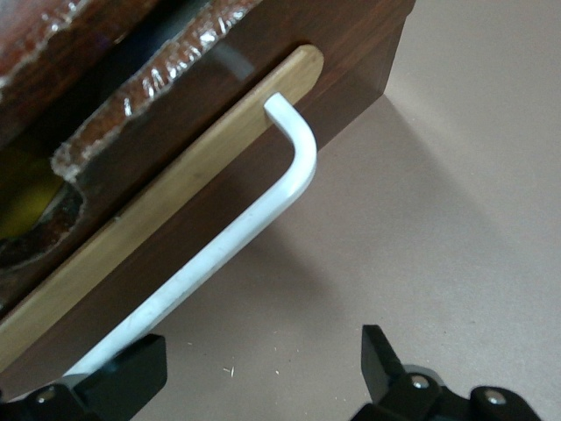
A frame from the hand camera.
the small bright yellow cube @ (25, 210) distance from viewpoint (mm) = 104
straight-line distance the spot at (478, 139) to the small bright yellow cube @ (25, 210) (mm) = 279
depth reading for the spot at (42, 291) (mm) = 122
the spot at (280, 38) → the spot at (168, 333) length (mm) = 243
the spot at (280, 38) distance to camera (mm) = 112
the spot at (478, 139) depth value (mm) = 256
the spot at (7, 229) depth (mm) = 105
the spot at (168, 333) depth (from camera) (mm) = 275
